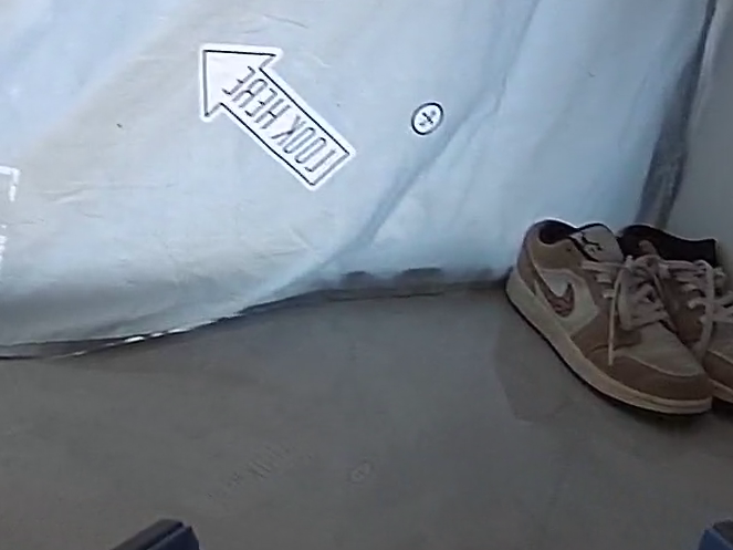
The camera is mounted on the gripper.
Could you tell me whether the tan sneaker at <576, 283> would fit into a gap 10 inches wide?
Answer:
yes
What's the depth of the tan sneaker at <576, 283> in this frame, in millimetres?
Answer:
Measured from the camera, the tan sneaker at <576, 283> is 735 millimetres away.
